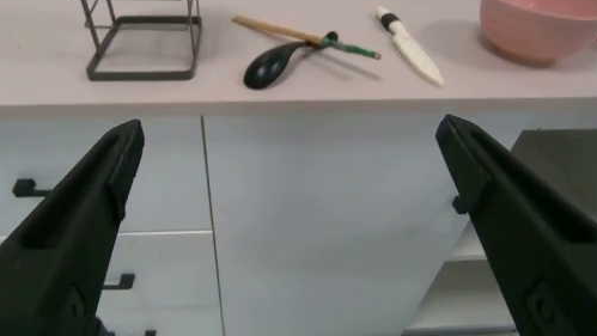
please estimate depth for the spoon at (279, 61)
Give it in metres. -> Approx. 0.419 m
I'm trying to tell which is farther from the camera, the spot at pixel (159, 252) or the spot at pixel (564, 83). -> The spot at pixel (159, 252)
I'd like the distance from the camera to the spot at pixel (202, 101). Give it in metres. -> Approx. 0.394 m
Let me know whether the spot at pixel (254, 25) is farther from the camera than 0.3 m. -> Yes
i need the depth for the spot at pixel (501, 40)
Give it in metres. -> Approx. 0.493 m
